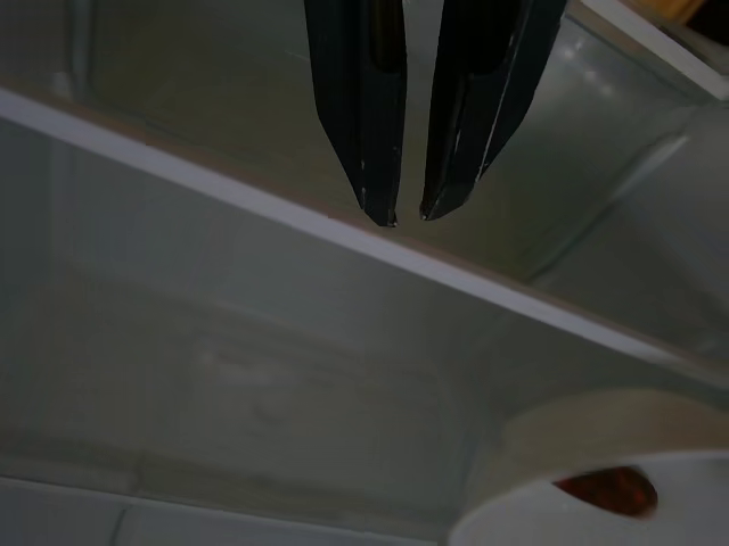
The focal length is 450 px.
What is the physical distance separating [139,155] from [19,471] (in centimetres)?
25.8

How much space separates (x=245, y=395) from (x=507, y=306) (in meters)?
0.28

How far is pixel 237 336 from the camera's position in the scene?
16.23 inches

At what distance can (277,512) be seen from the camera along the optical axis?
1.068 feet

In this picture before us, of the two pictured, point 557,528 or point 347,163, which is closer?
point 347,163

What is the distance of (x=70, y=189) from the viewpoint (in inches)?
13.91

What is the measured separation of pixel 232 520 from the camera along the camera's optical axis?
308mm

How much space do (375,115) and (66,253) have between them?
389 mm

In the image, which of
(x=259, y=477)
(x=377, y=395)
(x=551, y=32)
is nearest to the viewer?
(x=551, y=32)

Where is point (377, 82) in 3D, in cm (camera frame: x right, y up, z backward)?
(0.2, 2.9, -6.6)

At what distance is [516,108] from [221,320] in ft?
1.25

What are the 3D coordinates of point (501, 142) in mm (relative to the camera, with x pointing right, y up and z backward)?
(24, 24, -78)

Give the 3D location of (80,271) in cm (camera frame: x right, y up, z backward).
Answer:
(-23.9, 0.8, -37.7)

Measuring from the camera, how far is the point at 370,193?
0.09m

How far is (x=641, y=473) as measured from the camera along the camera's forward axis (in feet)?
0.72

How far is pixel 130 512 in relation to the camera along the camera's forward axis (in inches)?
11.15

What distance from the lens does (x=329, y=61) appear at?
67 mm

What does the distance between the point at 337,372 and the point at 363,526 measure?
13.7 cm

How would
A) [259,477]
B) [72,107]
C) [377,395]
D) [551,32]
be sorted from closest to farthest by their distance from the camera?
[551,32] → [72,107] → [259,477] → [377,395]

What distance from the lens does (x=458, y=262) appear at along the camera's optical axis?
0.487 feet

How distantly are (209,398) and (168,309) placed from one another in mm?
90

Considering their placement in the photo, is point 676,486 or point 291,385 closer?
point 676,486

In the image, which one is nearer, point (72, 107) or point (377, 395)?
point (72, 107)
